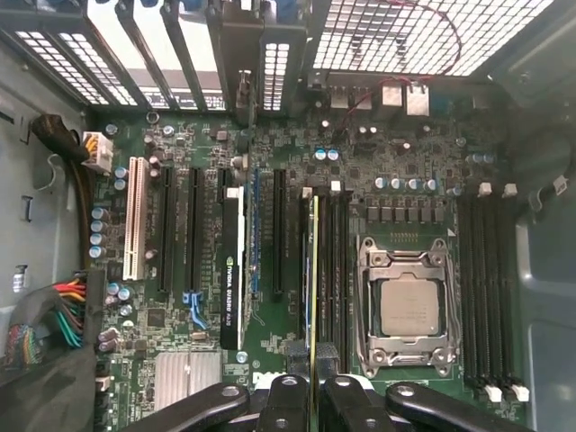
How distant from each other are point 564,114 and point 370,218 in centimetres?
14.3

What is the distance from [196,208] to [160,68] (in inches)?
3.75

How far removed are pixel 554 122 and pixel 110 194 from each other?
314 mm

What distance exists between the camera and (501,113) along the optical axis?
0.289 meters

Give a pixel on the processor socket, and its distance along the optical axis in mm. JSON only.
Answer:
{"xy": [407, 306], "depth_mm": 260}

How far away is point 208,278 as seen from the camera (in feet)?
0.845

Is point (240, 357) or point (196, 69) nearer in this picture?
point (196, 69)

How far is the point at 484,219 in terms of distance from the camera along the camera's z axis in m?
0.277

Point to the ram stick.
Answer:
[314,262]

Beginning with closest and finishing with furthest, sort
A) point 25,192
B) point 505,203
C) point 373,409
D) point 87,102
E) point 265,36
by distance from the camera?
1. point 373,409
2. point 265,36
3. point 25,192
4. point 87,102
5. point 505,203

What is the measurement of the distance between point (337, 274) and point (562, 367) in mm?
162

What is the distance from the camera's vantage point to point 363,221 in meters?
0.271

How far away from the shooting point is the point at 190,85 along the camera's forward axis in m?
0.226

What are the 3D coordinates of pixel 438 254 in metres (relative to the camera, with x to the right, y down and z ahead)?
(0.115, 0.025, 0.268)

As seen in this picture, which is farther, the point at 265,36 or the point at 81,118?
the point at 81,118

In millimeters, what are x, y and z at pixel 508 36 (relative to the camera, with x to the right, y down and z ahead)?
(129, -107, 204)

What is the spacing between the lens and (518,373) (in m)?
0.265

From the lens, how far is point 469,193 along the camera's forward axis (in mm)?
273

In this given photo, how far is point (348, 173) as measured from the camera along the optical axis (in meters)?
0.274
